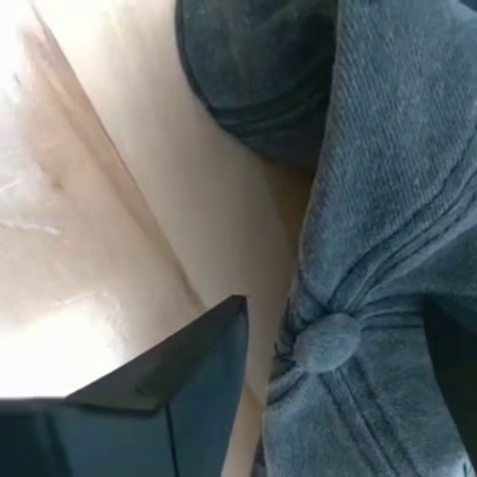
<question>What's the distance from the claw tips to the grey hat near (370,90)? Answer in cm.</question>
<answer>Around 5.6 cm to the grey hat near (370,90).</answer>
